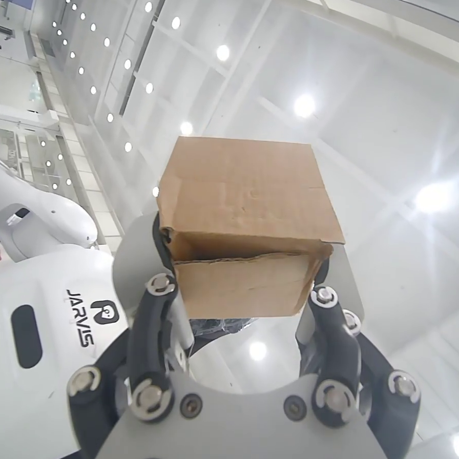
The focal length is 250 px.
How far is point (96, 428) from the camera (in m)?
0.062
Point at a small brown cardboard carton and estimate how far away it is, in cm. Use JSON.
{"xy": [249, 224], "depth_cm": 10.1}
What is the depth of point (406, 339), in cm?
275.1
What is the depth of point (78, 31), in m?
6.296
